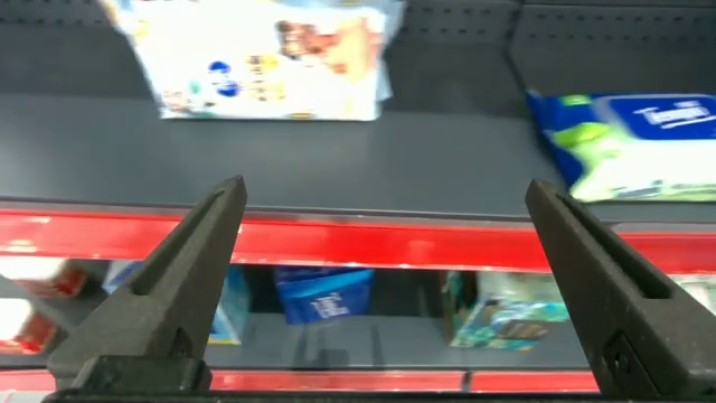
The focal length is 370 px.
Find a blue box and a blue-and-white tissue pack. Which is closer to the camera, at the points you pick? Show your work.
Blue box: pixel (324, 292), depth ≈ 58.8 cm
Blue-and-white tissue pack: pixel (247, 59), depth ≈ 31.4 cm
Depths: 31.4 < 58.8
Closer to the camera: blue-and-white tissue pack
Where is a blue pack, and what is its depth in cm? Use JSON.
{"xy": [630, 140], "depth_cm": 30.2}
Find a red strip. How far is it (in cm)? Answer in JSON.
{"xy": [83, 235], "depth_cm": 29.5}
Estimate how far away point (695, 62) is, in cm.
48.4
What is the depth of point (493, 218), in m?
0.302
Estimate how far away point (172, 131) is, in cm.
35.6
